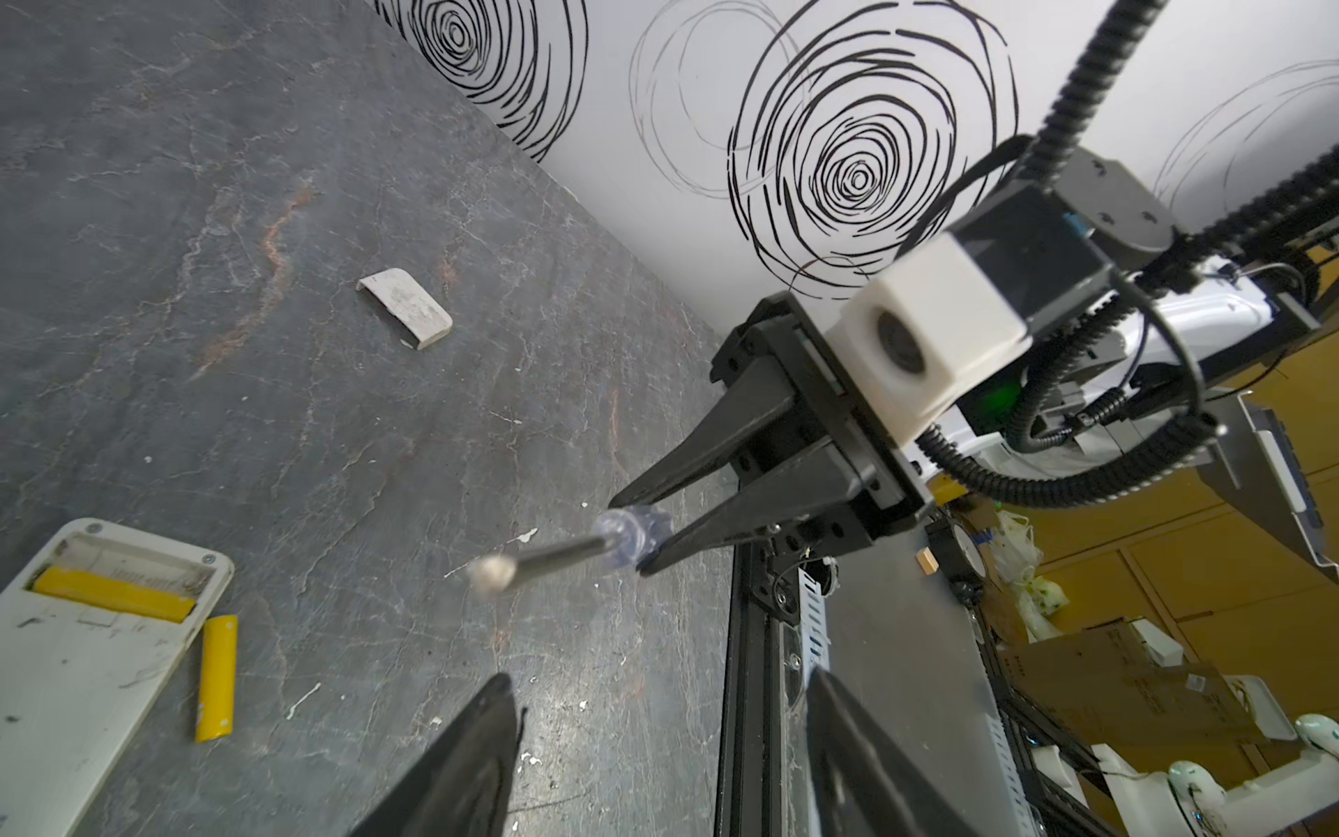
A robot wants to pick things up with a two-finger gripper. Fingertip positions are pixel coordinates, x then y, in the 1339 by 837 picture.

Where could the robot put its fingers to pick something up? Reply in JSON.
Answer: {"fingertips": [[346, 301], [444, 301]]}

